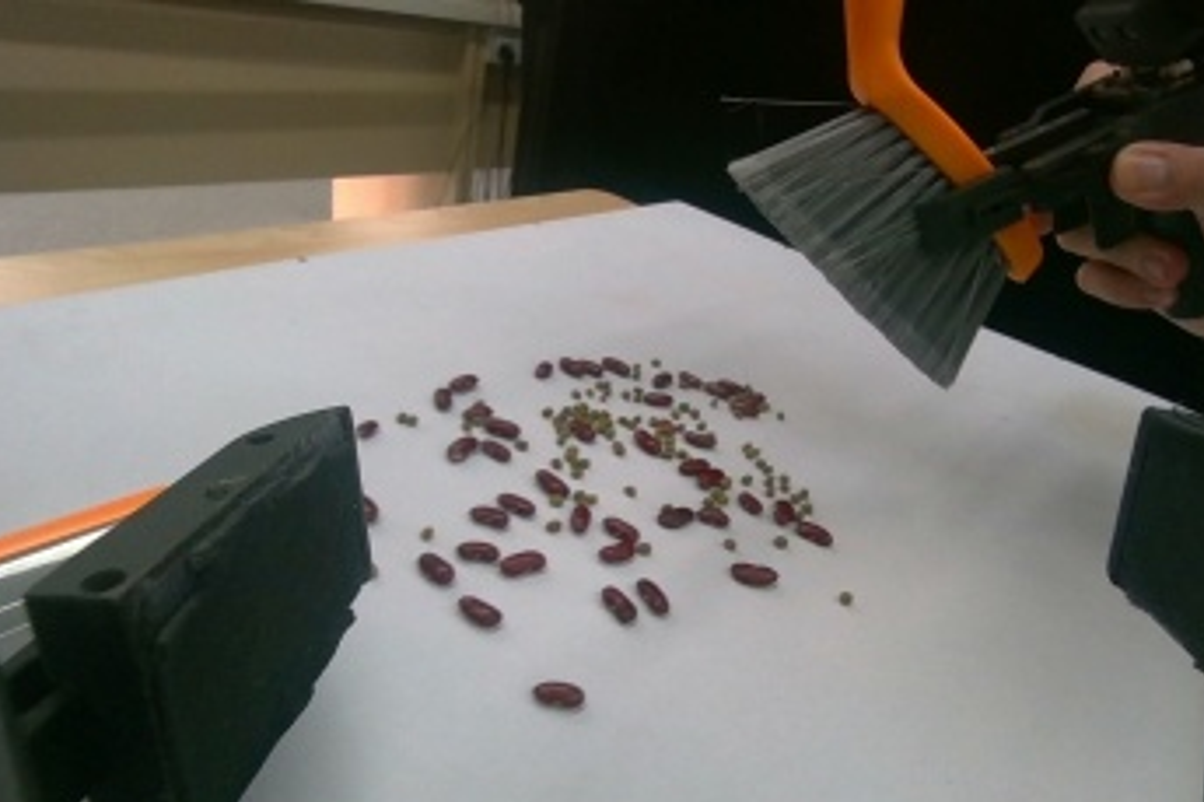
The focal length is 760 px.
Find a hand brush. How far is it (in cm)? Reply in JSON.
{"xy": [841, 183], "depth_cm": 30.4}
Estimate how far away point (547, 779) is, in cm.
20.6
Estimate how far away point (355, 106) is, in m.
1.637
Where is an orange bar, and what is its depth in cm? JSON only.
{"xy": [33, 537], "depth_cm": 23.5}
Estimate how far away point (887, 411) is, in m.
0.446
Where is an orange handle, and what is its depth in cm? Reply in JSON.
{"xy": [887, 92], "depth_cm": 29.0}
